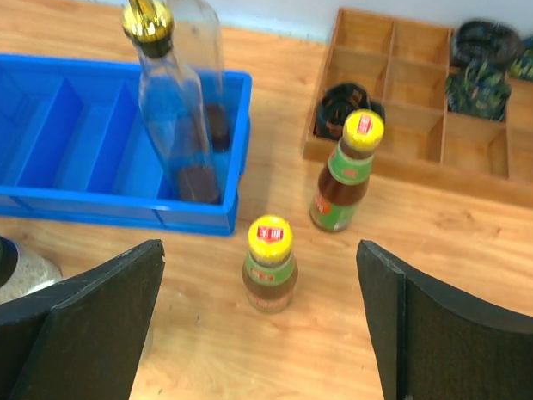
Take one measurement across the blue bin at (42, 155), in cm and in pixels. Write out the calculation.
Actual size ≈ 20.6 cm
Edges: (77, 221), (92, 60)
Size in the image = sqrt((92 - 77)^2 + (221 - 60)^2) = 162 px
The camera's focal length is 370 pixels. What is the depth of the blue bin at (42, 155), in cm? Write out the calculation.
Distance from the camera = focal length * actual size / size in the image = 370 * 20.6 / 162 = 47.0 cm
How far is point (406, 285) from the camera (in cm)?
9.6
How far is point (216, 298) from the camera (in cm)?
43.0
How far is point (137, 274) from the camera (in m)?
0.121
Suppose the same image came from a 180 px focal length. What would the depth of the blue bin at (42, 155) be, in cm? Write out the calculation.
Distance from the camera = focal length * actual size / size in the image = 180 * 20.6 / 162 = 22.9 cm
